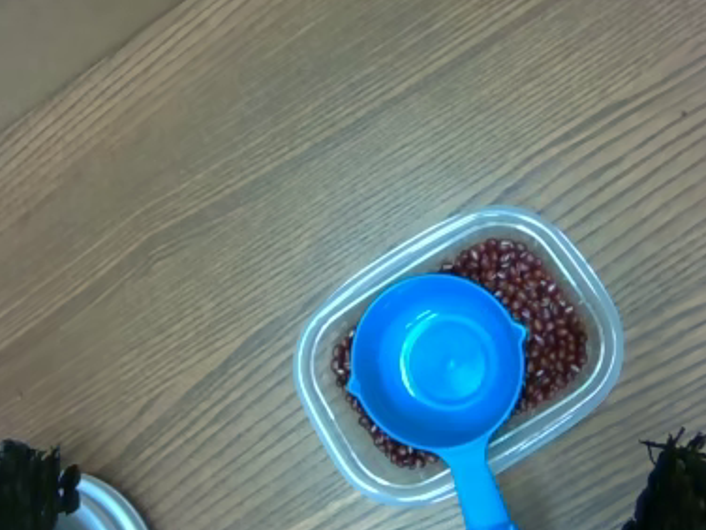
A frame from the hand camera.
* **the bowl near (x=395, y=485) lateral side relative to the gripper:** right
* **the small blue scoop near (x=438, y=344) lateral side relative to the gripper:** right
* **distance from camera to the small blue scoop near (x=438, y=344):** 0.325 m
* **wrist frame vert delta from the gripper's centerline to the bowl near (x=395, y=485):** 0.158 m down
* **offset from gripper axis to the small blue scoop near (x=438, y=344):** 0.043 m right, 0.107 m down
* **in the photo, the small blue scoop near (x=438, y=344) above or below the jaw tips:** above
